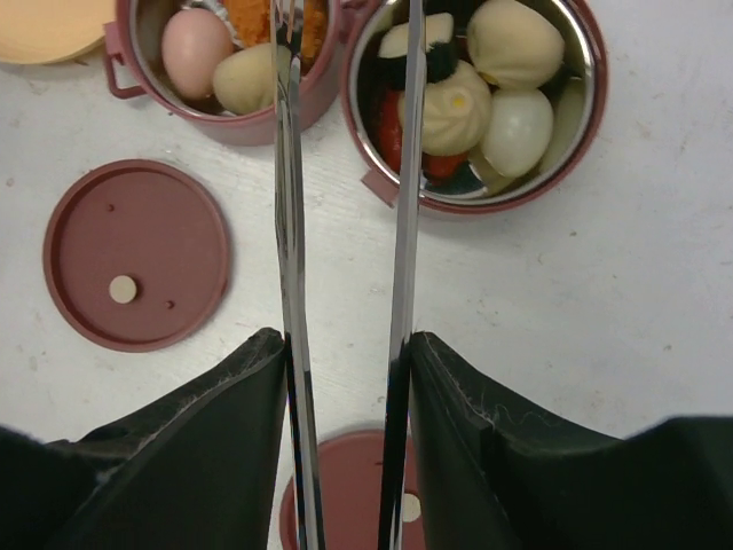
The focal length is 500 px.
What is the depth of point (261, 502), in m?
0.11
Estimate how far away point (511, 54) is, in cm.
27.7
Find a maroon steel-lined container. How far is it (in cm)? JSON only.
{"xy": [134, 33], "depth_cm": 32.4}
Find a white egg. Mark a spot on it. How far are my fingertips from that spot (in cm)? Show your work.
Where the fingertips would meet: pixel (344, 335), depth: about 14.9 cm
White egg: pixel (514, 142), depth: about 31.5 cm
Forward = object depth - fingertip depth = 31.5 - 14.9 = 16.6 cm
Right of the fingertips: about 10.5 cm
Down from the fingertips: about -10.2 cm
Total distance = sqrt(forward^2 + right^2 + down^2) = sqrt(16.6^2 + 10.5^2 + (-10.2)^2) = 22.1 cm
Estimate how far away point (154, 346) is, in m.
0.37
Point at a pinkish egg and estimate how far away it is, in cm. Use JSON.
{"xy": [198, 46], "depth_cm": 33.2}
